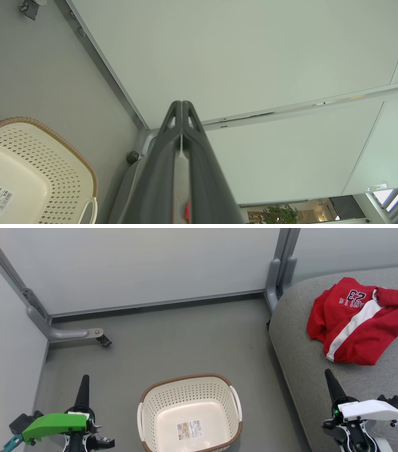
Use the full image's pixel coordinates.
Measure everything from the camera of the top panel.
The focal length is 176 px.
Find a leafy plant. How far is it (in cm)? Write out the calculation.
Position in the image: (276, 216)
Edges: (262, 217), (298, 214)
Size in the image = √((298 - 262)² + (217 - 214)²) = 36 px
Physical size ≈ 84.2 cm
Distance from the camera = focal length × physical size / size in the image = 176 × 84.2 / 36 = 411.6 cm
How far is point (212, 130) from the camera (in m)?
0.957
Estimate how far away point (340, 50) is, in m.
0.633
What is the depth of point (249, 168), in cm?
113.9
